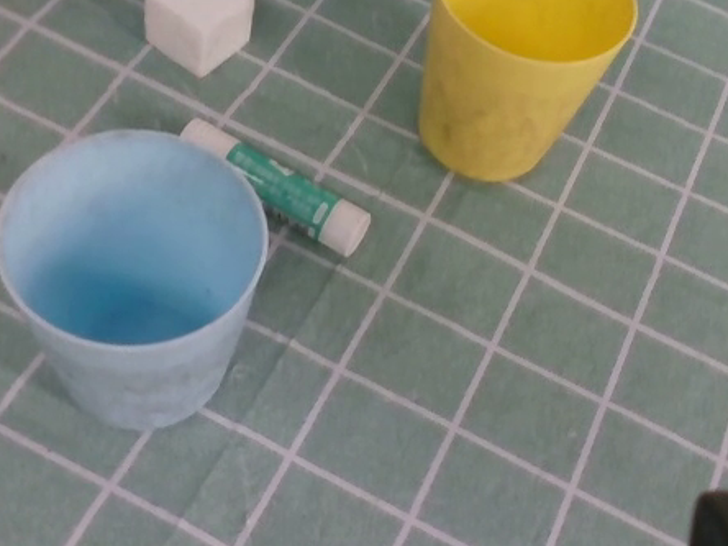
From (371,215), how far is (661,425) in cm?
14.3

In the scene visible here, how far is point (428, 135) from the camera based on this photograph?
0.427 meters

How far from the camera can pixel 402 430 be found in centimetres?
36.9

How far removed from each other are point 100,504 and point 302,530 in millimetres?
70

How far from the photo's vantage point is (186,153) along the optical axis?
0.315m

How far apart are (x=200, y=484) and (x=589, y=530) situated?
0.463ft

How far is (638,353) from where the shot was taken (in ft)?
1.321

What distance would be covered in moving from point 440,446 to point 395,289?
6.8cm

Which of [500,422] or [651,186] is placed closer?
[500,422]

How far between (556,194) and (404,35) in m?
0.107

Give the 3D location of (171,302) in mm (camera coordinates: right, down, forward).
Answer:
(-73, 11, 375)

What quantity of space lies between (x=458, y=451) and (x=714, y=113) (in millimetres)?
223

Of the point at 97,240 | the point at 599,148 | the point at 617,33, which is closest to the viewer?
the point at 97,240

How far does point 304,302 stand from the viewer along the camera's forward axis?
390 mm

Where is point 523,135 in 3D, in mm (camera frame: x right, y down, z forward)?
(64, -55, 398)

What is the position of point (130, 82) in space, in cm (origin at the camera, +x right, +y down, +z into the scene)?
(-10.1, -8.2, 43.1)

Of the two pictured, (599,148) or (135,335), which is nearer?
(135,335)

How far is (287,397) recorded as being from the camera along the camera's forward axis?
368mm

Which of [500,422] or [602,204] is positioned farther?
[602,204]

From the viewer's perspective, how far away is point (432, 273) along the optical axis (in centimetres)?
40.7

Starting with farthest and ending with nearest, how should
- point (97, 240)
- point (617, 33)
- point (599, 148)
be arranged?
point (599, 148)
point (617, 33)
point (97, 240)

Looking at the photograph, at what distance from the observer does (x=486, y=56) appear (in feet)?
1.176

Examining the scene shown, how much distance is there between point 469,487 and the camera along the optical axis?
361 mm
